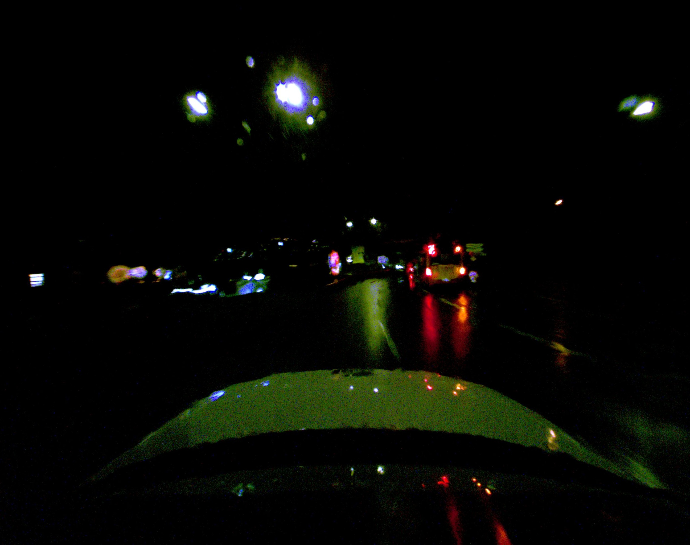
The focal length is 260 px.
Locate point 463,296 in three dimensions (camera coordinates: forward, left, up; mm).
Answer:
(17733, -7832, -1726)

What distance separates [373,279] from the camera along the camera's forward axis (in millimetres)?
45986

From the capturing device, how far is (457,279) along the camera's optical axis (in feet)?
58.6

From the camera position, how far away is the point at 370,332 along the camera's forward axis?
626 cm

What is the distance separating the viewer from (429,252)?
18.2 meters

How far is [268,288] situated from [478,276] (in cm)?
1704

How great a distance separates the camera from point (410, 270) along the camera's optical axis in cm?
5591

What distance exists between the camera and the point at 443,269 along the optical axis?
710 inches

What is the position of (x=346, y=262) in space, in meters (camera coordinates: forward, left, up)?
(46.50, 0.58, 1.54)

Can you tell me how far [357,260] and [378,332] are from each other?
4023 cm

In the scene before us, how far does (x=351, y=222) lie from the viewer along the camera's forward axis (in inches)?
1800

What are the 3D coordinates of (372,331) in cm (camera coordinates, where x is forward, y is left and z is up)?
(635, -55, -147)

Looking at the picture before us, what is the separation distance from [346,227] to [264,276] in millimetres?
20967

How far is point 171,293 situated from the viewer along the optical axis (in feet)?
63.8

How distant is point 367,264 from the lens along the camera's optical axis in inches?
1815
